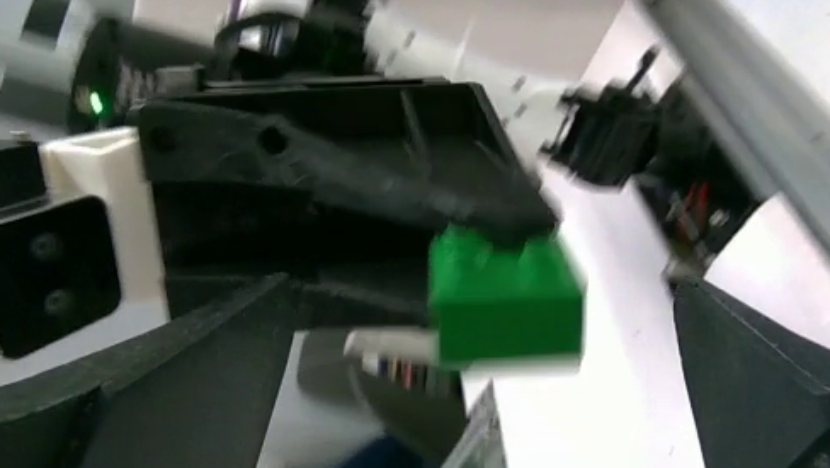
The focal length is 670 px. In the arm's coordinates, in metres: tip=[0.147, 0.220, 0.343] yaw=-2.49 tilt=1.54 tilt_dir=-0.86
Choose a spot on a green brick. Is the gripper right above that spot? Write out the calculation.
Green brick: at (502, 305)
Going straight down, the gripper lands at: (481, 288)
Error right in the picture ≈ 0.011 m
Error up in the picture ≈ -0.010 m
Picture right, in the arm's axes = (cos(yaw), sin(yaw)) = (cos(-2.49), sin(-2.49)) = (-0.795, -0.606)
Picture up, in the arm's axes = (-sin(yaw), cos(yaw)) = (0.606, -0.795)
Move = error right × picture right + error up × picture up = 0.011 × (-0.795, -0.606) + (-0.010) × (0.606, -0.795) = (-0.015, 0.001) m
Target = tip + move = (0.147, 0.220) + (-0.015, 0.001) = (0.132, 0.221) m
Distance to move = √((-0.015)² + 0.001²) = 0.015 m
Lined up (within 0.02 m)? 0.015 < 0.02, so yes
